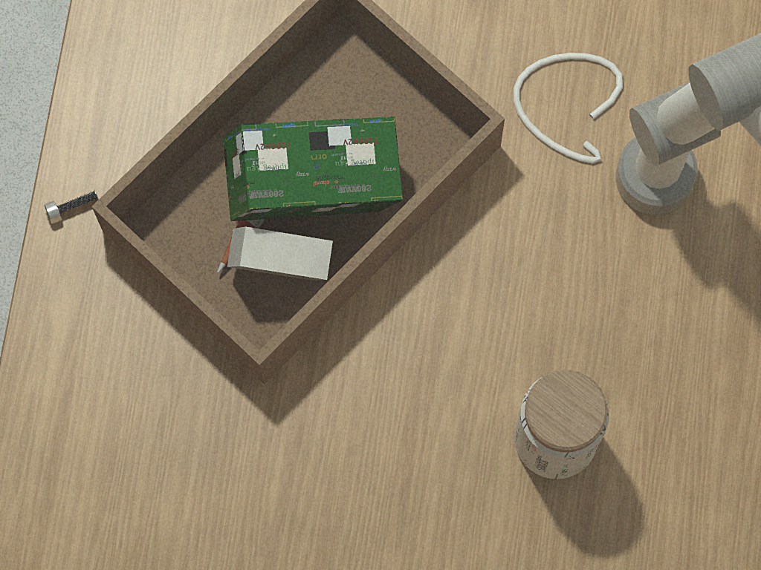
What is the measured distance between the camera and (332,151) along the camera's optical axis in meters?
1.87

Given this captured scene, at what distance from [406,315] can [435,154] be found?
0.490ft

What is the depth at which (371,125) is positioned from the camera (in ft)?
6.19

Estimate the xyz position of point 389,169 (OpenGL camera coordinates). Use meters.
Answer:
(0.007, 0.098, -1.886)

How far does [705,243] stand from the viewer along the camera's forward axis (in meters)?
1.95

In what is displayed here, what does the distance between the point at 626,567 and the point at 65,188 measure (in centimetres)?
59.3

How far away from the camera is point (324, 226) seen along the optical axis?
6.409 ft

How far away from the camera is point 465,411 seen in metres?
1.91

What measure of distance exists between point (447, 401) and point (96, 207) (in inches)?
13.51

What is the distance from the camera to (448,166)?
6.206 ft

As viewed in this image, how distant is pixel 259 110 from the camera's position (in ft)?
6.50

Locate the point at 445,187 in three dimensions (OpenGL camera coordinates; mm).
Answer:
(56, 84, -1917)

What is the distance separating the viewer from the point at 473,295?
76.37 inches

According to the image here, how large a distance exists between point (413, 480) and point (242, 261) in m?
0.24

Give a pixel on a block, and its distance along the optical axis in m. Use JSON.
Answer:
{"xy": [279, 253], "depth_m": 1.879}

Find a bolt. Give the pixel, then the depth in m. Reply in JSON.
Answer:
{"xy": [68, 205], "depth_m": 1.950}
